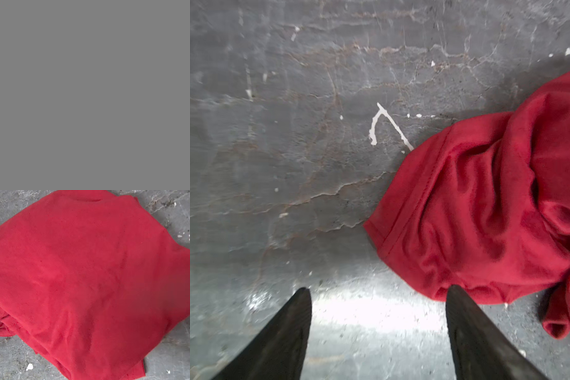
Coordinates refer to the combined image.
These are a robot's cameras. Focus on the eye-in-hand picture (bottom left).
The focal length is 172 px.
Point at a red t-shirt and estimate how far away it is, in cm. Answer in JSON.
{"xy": [86, 285], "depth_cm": 16.5}
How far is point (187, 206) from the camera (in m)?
0.175
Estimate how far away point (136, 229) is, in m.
0.171
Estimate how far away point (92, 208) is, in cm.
17.8
